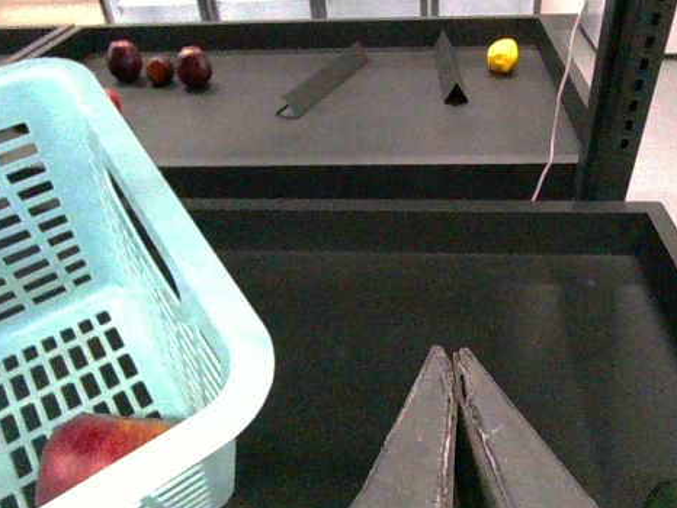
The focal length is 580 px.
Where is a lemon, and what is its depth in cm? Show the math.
Position in the image: (503, 55)
Opposite edges: (502, 38), (502, 76)
Apparent span = 76 − 38 = 38 px
Actual span ≈ 8.5 cm
Depth = focal length × actual span / apparent span = 580 × 8.5 / 38 = 129.7 cm
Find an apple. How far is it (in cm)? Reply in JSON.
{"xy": [90, 453], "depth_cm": 32.3}
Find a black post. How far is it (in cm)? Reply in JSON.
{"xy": [645, 29], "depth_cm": 62.8}
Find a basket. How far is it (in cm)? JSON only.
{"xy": [112, 305], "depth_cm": 46.5}
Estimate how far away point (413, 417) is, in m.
0.078
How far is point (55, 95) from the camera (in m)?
0.356
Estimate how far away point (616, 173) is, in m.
0.757
